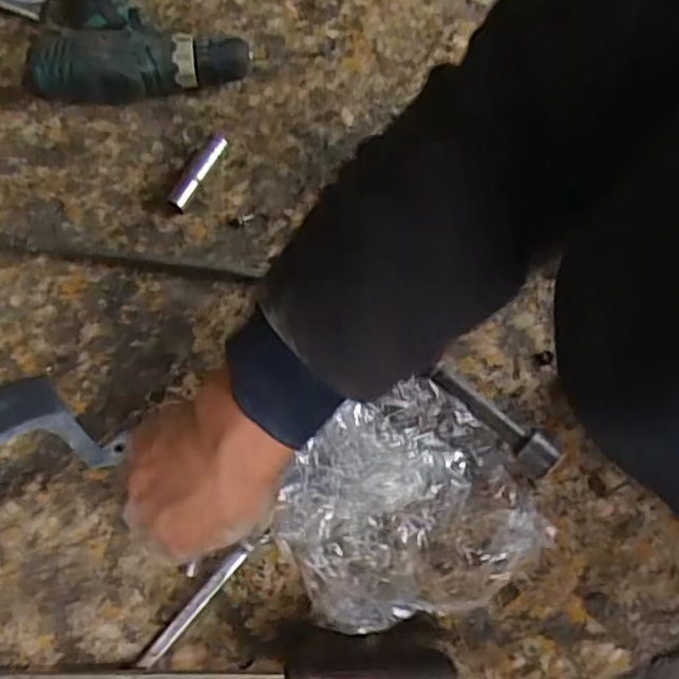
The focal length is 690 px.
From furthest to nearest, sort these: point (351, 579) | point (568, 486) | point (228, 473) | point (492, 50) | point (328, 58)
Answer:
1. point (328, 58)
2. point (568, 486)
3. point (351, 579)
4. point (228, 473)
5. point (492, 50)

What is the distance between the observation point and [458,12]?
72.7 centimetres

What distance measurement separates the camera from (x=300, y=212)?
0.60 meters

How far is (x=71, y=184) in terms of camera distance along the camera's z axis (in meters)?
0.59

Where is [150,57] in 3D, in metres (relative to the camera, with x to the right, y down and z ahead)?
(-0.164, -0.243, 0.591)

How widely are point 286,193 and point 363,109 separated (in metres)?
0.12

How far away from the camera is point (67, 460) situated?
1.614 feet

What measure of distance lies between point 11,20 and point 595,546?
0.69 metres

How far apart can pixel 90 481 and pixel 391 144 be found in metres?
0.33

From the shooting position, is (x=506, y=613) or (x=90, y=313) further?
(x=90, y=313)

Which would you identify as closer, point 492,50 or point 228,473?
point 492,50

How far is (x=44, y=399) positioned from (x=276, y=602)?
21.8 cm

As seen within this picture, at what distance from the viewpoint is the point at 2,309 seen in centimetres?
53.7

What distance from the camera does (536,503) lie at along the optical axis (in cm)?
51.1

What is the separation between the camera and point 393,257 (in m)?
0.32

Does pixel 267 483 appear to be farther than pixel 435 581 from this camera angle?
No

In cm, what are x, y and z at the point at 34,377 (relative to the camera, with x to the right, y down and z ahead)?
(-23.5, 2.9, 51.1)

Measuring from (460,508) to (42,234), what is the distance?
0.40m

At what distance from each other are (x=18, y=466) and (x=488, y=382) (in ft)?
1.19

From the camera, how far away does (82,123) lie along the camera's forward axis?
0.62 m

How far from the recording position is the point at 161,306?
0.55 metres

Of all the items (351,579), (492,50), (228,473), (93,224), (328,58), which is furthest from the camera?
(328,58)

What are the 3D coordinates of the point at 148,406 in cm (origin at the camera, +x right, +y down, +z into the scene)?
(-14.7, 5.1, 51.5)
